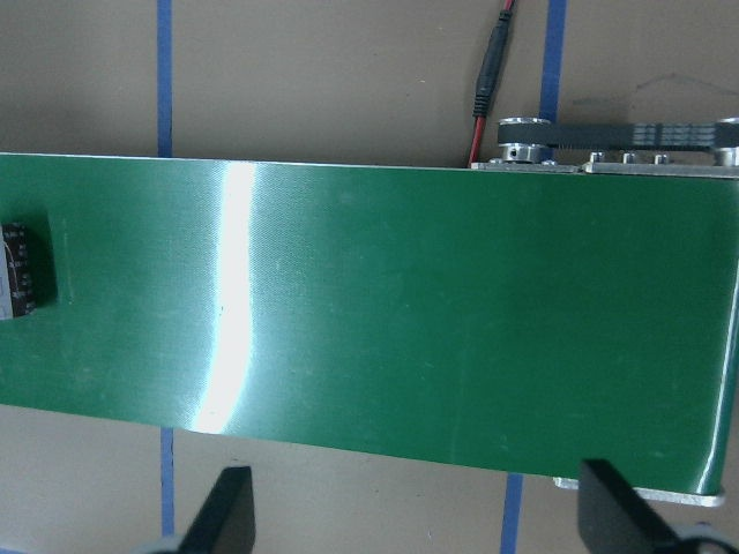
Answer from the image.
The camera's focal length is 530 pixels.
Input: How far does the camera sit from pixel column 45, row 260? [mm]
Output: Depth: 307 millimeters.
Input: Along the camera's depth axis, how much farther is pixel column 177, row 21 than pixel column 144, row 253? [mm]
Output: Depth difference is 45 millimeters.
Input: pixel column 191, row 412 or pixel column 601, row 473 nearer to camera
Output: That would be pixel column 601, row 473.
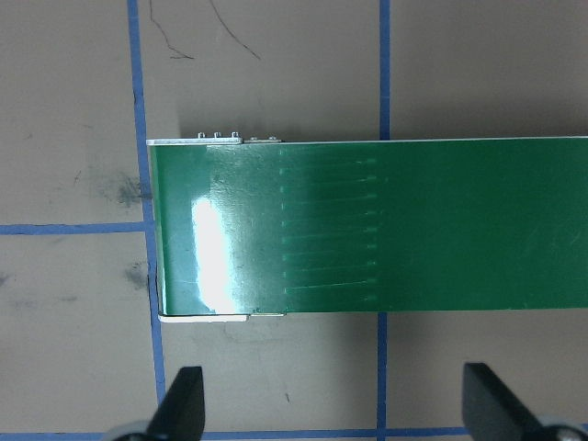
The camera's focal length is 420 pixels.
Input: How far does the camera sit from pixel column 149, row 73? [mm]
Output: Depth: 419 millimeters.
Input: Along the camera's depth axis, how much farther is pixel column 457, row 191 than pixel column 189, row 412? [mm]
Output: Depth difference is 240 millimeters.
